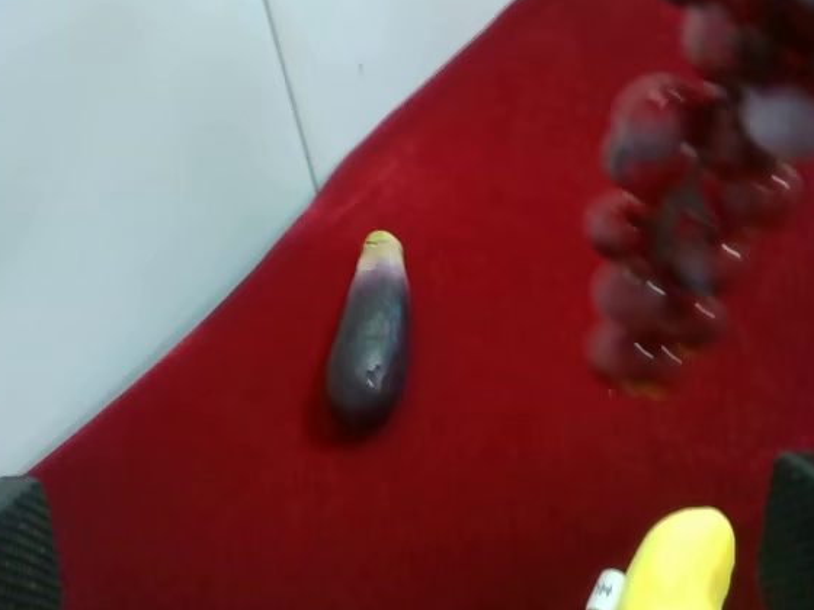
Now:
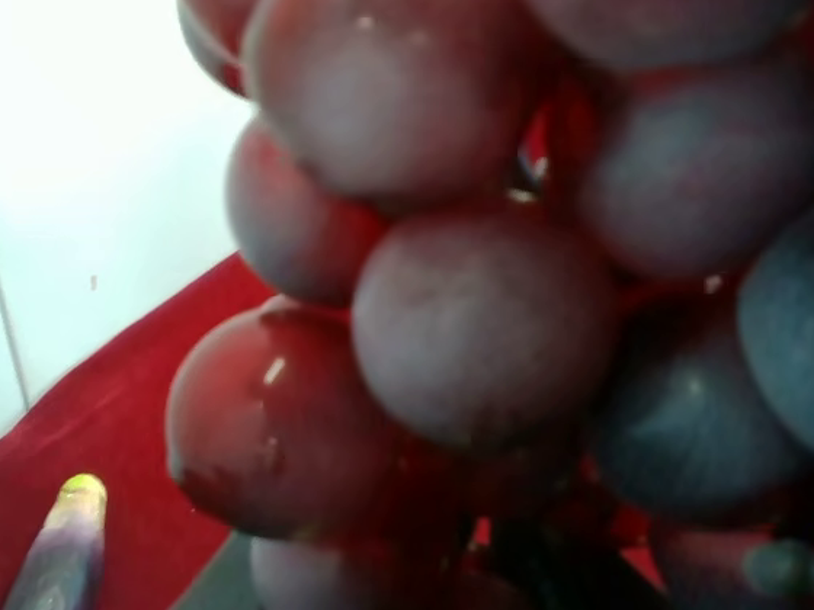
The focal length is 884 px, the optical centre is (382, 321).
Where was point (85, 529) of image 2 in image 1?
[392, 269]
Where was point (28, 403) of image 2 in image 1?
[317, 185]
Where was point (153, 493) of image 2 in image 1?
[441, 245]
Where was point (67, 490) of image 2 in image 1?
[370, 242]
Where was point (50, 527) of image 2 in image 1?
[363, 270]
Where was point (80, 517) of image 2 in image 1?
[387, 261]
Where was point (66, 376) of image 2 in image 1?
[345, 159]
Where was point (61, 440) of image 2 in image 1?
[353, 211]
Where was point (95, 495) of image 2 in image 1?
[394, 245]
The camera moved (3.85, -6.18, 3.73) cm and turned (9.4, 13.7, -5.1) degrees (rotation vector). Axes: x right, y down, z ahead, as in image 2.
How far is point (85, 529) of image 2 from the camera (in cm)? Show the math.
Same point in image 1: (392, 269)
Lens distortion: small
Without the rotation = (392, 269) rotated by (-9.4, -13.7, 5.1) degrees = (175, 407)
Disparity in y = 407 - 529 = -122 px
Pixels from centre = 407 - 321 = 86 px
Depth = (focal length * move down - pixels from centre * move ahead) / disparity = (884 * (-6.18) - 86 * 3.73) / (-122) = (-5463.12 - 320.78) / (-122) = -5783.9 / (-122) = 47.4 cm
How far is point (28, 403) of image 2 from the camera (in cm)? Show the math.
Same point in image 1: (317, 185)
Lens distortion: small
Without the rotation = (317, 185) rotated by (-9.4, -13.7, 5.1) degrees = (105, 314)
Disparity in y = 314 - 403 = -89 px
Pixels from centre = 314 - 321 = -7 px
Depth = (focal length * move down - pixels from centre * move ahead) / disparity = (884 * (-6.18) - (-7) * 3.73) / (-89) = (-5463.12 - (-26.11)) / (-89) = -5437.01 / (-89) = 61.1 cm
